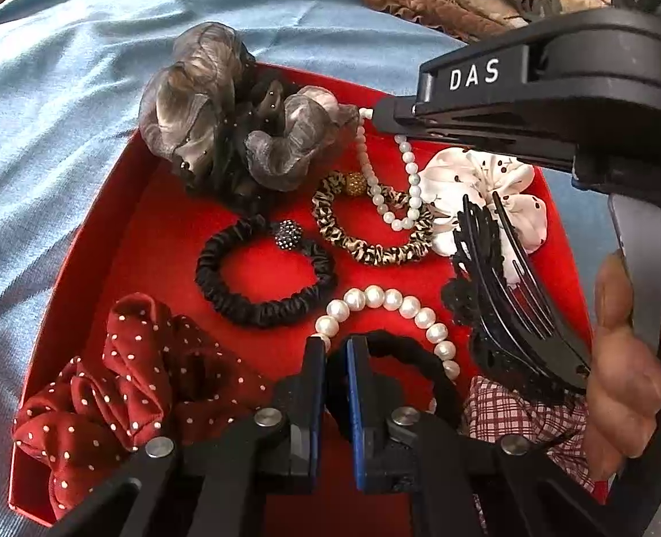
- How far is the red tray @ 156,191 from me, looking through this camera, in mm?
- 150 millimetres
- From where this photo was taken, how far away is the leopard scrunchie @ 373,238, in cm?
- 17.4 centimetres
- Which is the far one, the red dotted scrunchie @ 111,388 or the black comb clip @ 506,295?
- the black comb clip
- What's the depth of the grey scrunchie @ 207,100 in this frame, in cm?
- 12.9 centimetres
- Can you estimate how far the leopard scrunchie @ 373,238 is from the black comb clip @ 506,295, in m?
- 0.070 metres
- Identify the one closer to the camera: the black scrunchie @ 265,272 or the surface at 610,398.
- the surface at 610,398
